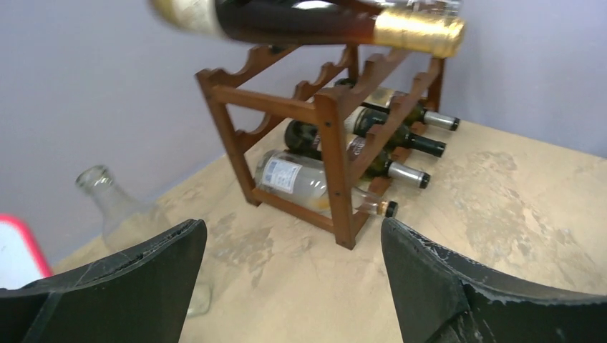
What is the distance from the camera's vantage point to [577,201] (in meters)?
0.488

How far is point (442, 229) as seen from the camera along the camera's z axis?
490 millimetres

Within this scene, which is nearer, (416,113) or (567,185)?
(567,185)

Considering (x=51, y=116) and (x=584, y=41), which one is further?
(x=584, y=41)

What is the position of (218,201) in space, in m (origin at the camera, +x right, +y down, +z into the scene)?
(-0.181, 0.055, 0.622)

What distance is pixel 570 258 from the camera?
421mm

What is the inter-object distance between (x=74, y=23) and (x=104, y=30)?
39mm

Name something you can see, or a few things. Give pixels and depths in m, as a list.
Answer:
- rack (332, 114): 0.332 m
- held bottle (300, 18): 0.263 m

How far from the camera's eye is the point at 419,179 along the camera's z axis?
20.65 inches

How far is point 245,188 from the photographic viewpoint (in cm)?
56.9

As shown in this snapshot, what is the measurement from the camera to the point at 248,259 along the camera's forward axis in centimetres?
50.6

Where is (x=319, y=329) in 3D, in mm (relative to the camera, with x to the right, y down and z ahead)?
(15, 204, 404)

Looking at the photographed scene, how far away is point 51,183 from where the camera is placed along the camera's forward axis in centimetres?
52.0

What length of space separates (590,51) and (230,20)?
2.006 ft

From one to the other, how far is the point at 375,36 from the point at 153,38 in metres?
0.466

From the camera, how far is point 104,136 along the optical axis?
0.551 metres

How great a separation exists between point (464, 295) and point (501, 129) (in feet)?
2.510

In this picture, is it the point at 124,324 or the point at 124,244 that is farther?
the point at 124,244
